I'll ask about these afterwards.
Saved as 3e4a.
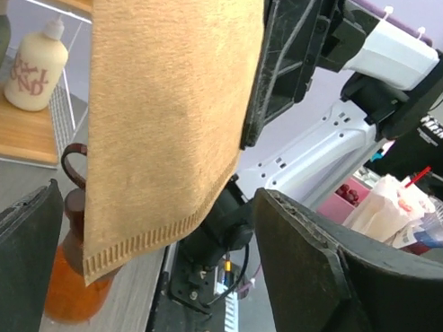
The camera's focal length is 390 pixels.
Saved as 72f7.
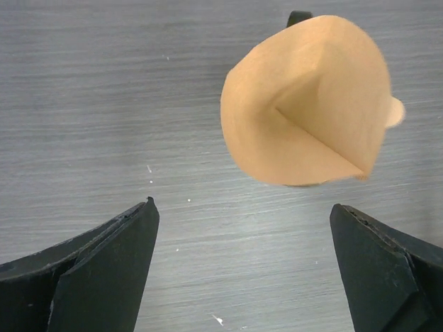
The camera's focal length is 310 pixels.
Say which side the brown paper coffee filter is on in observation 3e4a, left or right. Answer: Left
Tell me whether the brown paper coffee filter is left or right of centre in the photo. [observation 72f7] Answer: Right
